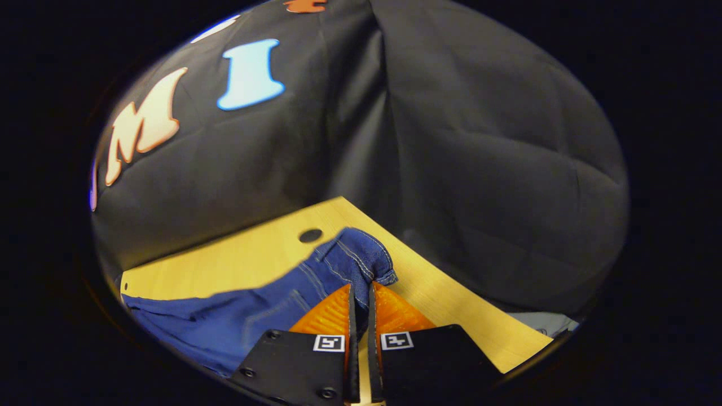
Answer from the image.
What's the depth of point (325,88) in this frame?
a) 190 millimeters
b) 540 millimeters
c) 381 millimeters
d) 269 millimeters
c) 381 millimeters
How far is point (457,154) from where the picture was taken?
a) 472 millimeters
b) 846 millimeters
a) 472 millimeters
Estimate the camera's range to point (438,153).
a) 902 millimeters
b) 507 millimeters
b) 507 millimeters
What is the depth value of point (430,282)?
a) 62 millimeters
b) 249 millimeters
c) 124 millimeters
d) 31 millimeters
b) 249 millimeters
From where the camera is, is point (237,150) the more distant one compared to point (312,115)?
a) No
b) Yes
a) No
